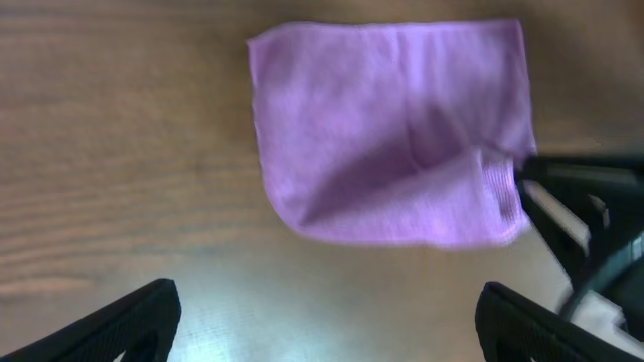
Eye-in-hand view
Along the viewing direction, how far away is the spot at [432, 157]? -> 307 millimetres
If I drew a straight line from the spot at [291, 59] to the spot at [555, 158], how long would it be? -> 216 millimetres
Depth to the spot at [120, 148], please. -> 258 millimetres
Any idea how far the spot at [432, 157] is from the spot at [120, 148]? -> 268 millimetres
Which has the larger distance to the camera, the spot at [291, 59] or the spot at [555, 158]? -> the spot at [291, 59]
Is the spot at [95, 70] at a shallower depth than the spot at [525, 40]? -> yep
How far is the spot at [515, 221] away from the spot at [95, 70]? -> 328 millimetres
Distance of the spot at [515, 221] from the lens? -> 208 millimetres
